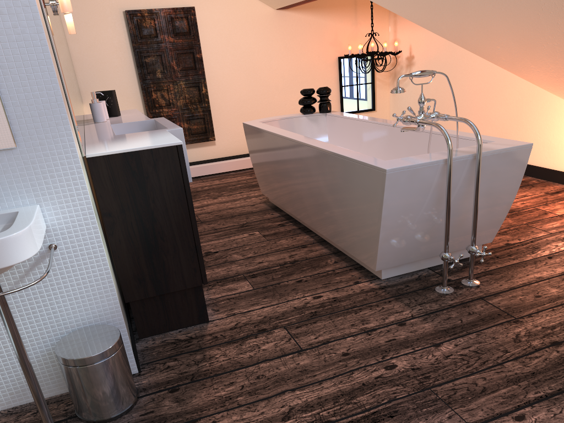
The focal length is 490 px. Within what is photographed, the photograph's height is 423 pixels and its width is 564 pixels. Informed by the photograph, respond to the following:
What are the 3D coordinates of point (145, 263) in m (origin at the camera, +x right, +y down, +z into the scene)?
(-0.58, 0.14, 2.06)

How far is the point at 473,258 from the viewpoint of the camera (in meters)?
2.36

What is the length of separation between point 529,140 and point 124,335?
365 cm

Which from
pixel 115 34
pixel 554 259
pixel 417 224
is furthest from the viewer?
pixel 115 34

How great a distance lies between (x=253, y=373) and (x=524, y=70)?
2450 mm

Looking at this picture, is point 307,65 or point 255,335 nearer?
point 255,335

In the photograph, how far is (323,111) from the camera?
401cm

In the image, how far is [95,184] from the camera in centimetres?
187

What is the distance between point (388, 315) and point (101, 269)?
1.25 metres

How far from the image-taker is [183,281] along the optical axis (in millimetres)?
2154

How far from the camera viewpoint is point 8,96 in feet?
4.81

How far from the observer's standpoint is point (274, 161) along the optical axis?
3397 mm

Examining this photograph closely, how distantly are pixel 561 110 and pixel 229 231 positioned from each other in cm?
269

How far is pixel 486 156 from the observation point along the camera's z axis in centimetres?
222

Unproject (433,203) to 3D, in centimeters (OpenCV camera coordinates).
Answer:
(70, -13, 226)

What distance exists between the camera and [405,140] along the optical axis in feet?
10.1

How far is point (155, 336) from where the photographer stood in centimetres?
221

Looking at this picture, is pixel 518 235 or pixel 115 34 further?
pixel 115 34

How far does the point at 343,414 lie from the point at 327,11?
469 centimetres

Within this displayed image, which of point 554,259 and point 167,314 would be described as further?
point 554,259

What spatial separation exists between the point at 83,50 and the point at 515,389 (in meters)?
4.49

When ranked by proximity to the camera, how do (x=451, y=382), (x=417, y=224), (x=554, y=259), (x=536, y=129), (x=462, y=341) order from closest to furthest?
(x=451, y=382) < (x=462, y=341) < (x=417, y=224) < (x=554, y=259) < (x=536, y=129)

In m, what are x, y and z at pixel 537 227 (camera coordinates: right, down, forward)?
(1.59, -0.02, 3.05)
